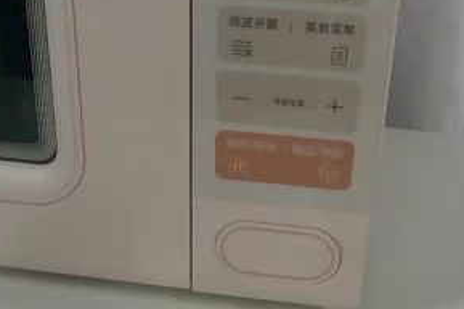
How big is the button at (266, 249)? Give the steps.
Physical size ≈ 5.6 cm
Edges: (217, 244), (340, 258)
Size in the image = sqrt((340 - 217)^2 + (258 - 244)^2) = 124 px
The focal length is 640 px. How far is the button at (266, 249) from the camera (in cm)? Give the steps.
Depth = focal length * physical size / size in the image = 640 * 5.6 / 124 = 28.9 cm
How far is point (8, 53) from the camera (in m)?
0.274
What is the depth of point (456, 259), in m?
0.366
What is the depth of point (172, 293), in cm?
32.4
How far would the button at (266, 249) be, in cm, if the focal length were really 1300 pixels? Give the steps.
Depth = focal length * physical size / size in the image = 1300 * 5.6 / 124 = 58.7 cm
